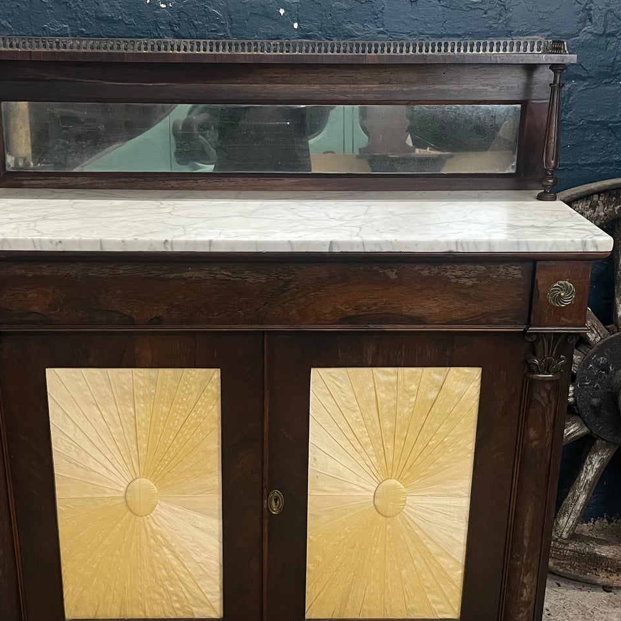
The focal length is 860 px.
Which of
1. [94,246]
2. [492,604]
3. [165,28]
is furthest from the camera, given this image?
[165,28]

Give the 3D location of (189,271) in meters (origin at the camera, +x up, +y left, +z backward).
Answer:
(0.07, 0.22, -1.57)

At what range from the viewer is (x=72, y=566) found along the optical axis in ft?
5.71

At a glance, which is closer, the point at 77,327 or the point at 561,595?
the point at 77,327

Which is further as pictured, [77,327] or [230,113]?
[230,113]

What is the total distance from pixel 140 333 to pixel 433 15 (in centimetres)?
113

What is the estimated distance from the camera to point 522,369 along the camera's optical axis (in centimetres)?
167

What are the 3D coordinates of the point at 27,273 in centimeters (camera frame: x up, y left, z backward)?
(7, 52, -155)

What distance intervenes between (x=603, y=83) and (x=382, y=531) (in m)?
1.29

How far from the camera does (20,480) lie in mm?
1689

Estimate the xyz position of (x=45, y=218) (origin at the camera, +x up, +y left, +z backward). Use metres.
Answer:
(0.18, 0.51, -1.66)

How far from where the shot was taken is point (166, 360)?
1.64m

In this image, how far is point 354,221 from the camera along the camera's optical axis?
167 cm

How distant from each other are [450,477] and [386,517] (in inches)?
6.1

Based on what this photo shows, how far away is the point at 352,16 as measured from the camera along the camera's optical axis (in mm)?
2160

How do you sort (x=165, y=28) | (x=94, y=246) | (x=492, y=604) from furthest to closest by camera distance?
(x=165, y=28), (x=492, y=604), (x=94, y=246)

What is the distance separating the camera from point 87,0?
2121 mm

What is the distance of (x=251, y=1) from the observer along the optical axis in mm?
2142

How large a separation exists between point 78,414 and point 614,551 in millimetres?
1498

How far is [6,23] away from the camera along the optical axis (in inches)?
83.5

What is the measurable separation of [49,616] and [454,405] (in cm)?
96

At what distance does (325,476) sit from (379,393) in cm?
20

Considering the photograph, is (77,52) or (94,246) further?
(77,52)
